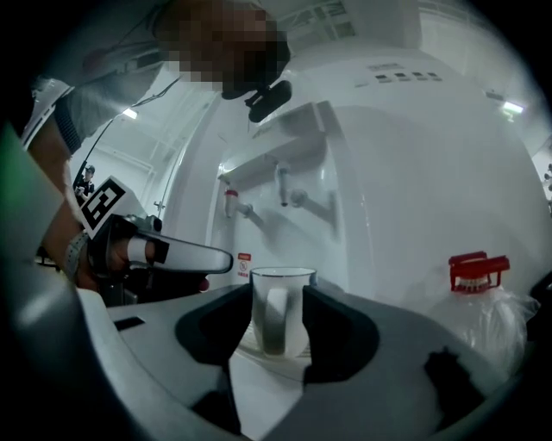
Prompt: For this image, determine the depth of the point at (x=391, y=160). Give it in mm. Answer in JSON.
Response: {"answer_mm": 146}

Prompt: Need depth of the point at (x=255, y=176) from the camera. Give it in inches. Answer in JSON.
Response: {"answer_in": 10.5}

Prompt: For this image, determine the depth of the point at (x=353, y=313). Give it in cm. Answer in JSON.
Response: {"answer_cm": 4.7}

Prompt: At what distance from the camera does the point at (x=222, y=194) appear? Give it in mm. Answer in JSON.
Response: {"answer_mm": 285}

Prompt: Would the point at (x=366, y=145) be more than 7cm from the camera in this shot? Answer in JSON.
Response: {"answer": true}

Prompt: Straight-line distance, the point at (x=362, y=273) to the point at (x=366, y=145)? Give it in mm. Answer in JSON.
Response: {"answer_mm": 196}

